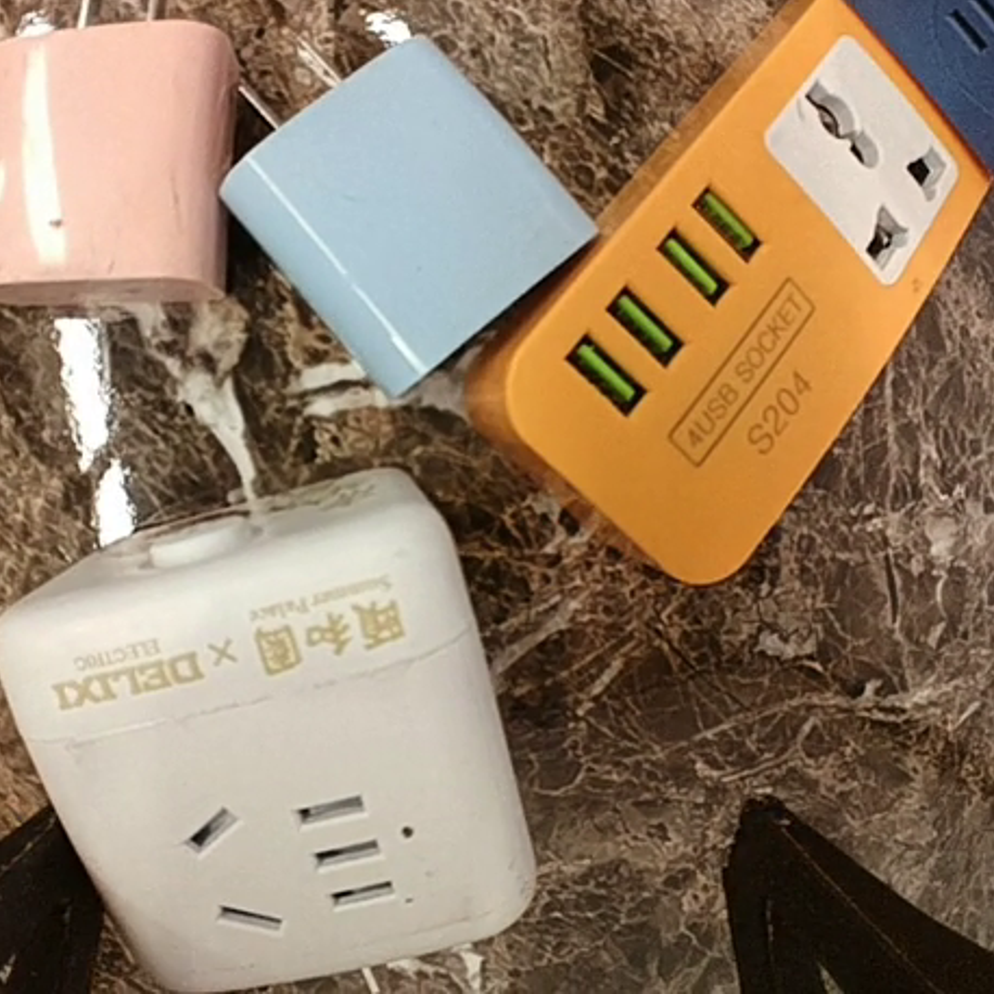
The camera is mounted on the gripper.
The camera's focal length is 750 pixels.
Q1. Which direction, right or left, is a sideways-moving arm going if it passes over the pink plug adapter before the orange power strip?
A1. right

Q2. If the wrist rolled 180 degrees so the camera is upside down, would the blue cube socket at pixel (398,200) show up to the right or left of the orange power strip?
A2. right

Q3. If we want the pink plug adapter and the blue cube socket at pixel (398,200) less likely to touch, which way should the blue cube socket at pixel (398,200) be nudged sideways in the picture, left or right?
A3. right

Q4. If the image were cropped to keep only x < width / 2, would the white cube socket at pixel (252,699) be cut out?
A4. no

